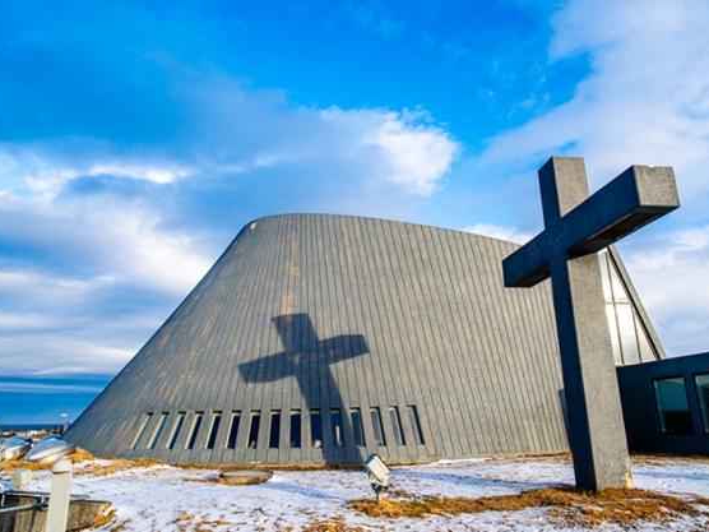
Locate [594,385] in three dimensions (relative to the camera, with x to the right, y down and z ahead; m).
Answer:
(4.27, 2.13, 8.93)

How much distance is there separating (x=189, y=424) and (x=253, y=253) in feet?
26.1

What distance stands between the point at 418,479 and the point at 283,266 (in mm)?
11030

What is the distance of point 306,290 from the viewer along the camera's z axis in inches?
746

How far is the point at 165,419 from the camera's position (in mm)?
15975

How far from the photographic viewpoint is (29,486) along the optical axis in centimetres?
1052

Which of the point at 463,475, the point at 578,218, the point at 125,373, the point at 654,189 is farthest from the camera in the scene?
the point at 125,373

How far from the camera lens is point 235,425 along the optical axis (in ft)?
50.4

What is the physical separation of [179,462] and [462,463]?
26.8ft

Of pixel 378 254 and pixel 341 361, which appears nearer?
pixel 341 361

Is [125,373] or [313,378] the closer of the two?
[313,378]

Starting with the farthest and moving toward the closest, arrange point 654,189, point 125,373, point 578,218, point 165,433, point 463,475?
1. point 125,373
2. point 165,433
3. point 463,475
4. point 578,218
5. point 654,189

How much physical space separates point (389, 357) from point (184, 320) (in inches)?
335

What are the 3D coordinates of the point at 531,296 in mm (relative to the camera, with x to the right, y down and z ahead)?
(6969, 1214, 19814)

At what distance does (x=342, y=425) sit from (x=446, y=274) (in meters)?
7.46

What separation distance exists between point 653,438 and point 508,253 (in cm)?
829

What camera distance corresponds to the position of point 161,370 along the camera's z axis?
17843 mm

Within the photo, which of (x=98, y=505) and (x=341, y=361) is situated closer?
(x=98, y=505)

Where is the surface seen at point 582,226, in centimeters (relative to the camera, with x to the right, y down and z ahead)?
(412, -71, 910)

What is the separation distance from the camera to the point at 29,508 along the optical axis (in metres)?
7.60

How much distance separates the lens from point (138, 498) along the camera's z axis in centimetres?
917

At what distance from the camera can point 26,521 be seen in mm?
7676

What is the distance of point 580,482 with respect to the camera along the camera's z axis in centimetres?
876
